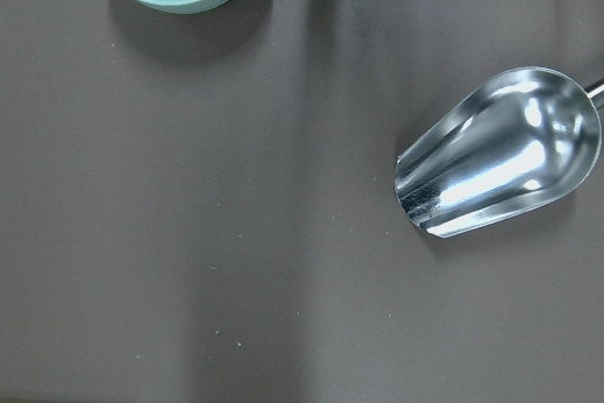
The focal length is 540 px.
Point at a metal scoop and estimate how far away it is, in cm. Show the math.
Position in the image: (516, 147)
Endpoints: (533, 68), (578, 186)
Span in the image = sqrt((578 - 533)^2 + (186 - 68)^2) = 126 px
Physical span: about 9.0 cm
Distance = focal length * physical span / span in the image = 540 * 9.0 / 126 = 38.6 cm
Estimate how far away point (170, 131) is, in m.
0.432
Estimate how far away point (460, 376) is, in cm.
40.6
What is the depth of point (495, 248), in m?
0.413
